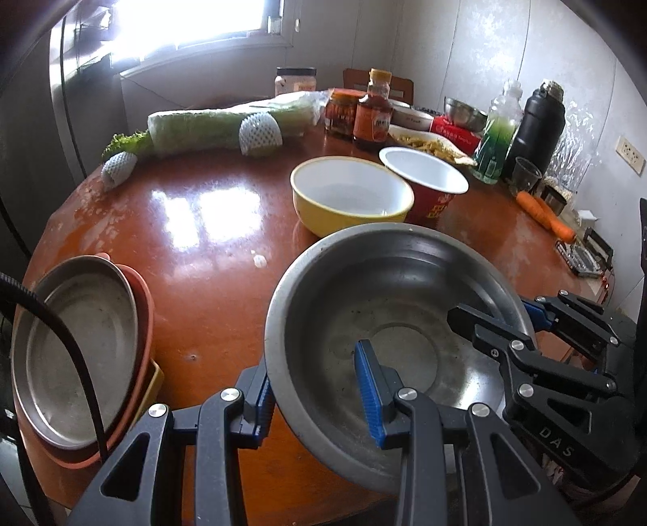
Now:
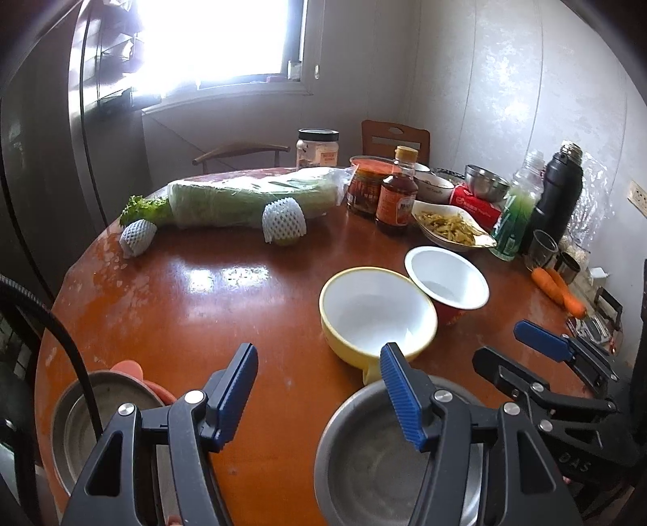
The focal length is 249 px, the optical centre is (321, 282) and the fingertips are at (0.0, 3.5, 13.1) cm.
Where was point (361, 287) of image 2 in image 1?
[335, 176]
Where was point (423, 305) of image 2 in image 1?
[399, 188]
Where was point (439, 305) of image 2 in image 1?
[416, 186]
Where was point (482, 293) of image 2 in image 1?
[462, 185]
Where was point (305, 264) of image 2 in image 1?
[281, 170]
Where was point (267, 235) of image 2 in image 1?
[243, 146]
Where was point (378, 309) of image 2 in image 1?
[355, 199]
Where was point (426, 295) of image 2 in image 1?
[402, 177]
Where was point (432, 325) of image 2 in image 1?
[410, 198]
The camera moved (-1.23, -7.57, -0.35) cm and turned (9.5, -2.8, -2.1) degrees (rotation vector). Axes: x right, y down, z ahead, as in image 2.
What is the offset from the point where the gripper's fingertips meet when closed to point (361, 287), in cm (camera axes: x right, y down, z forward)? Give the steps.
Match in image 1: (335, 176)
Lens distortion: too large to triangulate
Depth by eye ≈ 26.4 cm
Right of the camera = (x − centre x) × depth ÷ focal length = (361 − 321) × 26.4 ÷ 249 = 4.2 cm
Down from the camera = (y − centre y) × depth ÷ focal length = (287 − 282) × 26.4 ÷ 249 = 0.5 cm
Offset = (right, down, depth) − fingertips = (4.2, 0.5, 26.4) − (0.0, 3.5, 13.1) = (4.2, -3.0, 13.3) cm
Would closing now pinch that exact spot? no
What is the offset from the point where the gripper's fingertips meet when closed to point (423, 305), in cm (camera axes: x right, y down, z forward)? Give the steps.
Match in image 1: (399, 188)
Lens distortion: too large to triangulate
Depth by eye ≈ 23.5 cm
Right of the camera ≈ 10.3 cm
Down from the camera ≈ 2.3 cm
Offset = (right, down, depth) − fingertips = (10.3, 2.3, 23.5) − (0.0, 3.5, 13.1) = (10.3, -1.2, 10.4) cm
Would closing now pinch that exact spot? no
